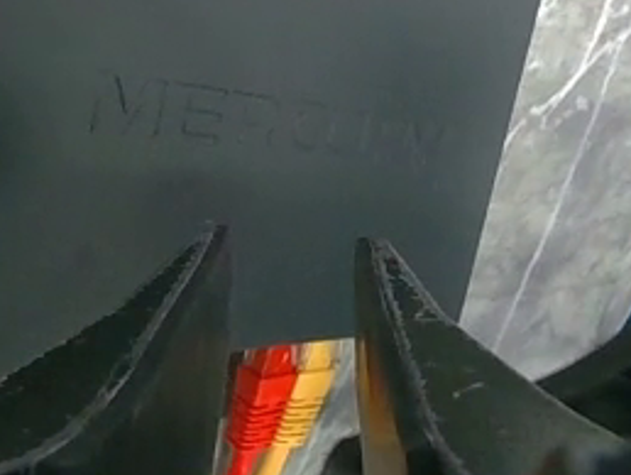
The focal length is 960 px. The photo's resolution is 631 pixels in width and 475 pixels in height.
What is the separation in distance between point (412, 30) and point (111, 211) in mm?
85

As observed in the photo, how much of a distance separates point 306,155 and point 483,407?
12.0cm

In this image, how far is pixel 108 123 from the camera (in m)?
0.163

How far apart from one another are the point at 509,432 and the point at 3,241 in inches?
4.02

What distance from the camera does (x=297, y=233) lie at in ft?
0.659

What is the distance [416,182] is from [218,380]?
0.321ft

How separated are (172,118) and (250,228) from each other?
3.0cm

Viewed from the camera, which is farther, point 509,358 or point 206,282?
point 509,358

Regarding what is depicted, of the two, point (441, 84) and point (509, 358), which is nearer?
point (441, 84)

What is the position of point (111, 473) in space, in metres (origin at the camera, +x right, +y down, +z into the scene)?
(-0.015, 0.018, 0.074)

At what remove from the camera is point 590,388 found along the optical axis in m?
0.260

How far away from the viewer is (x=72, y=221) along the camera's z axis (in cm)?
16.1

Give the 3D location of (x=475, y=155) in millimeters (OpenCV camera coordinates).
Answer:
(40, -21, 237)

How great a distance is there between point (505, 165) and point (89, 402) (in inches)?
9.71

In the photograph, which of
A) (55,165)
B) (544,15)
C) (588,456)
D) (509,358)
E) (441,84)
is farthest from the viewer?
(509,358)

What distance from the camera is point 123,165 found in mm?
167

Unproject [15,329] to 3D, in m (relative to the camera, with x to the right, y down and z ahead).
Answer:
(-0.049, 0.015, 0.161)

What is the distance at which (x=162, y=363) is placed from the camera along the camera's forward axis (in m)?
0.095

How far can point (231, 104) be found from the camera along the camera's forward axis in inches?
7.13

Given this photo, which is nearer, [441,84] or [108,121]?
[108,121]

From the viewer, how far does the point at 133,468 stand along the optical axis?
3.23 inches

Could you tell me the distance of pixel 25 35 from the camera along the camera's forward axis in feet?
0.485

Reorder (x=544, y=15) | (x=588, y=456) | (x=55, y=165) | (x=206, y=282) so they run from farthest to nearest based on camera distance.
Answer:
(x=544, y=15) > (x=55, y=165) > (x=206, y=282) > (x=588, y=456)
